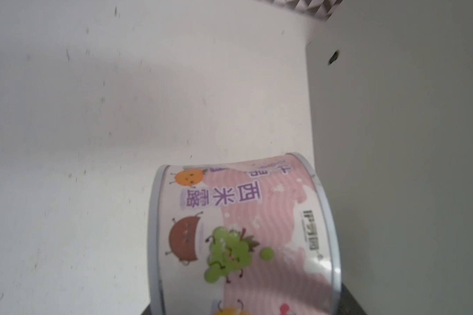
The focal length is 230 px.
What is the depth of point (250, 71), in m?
0.39
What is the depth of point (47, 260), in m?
0.24
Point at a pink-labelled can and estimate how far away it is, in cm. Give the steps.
Position in the image: (240, 250)
Edges: (148, 261), (337, 243)
Size in the image = √((337 - 148)² + (261 - 243)²) = 190 px
Physical size ≈ 5.7 cm
Depth = focal length × physical size / size in the image = 230 × 5.7 / 190 = 6.9 cm
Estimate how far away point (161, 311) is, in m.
0.07
